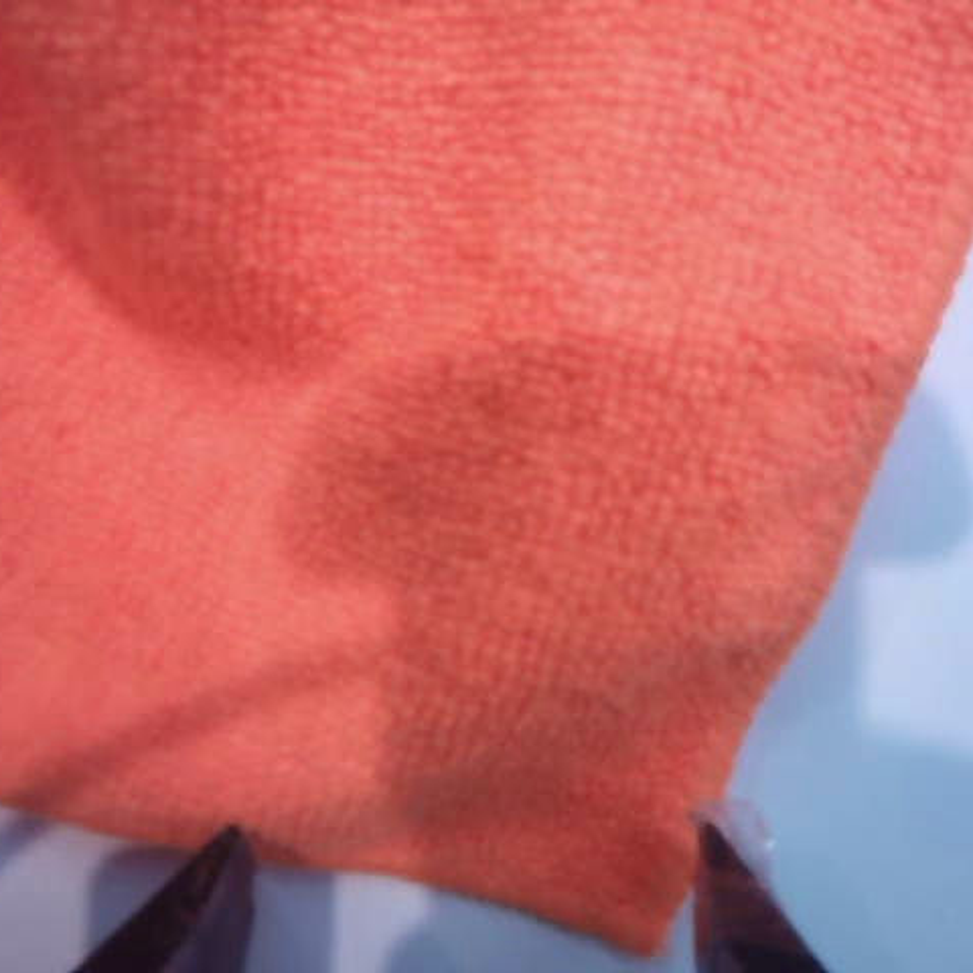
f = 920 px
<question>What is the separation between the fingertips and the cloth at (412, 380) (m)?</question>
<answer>0.049</answer>
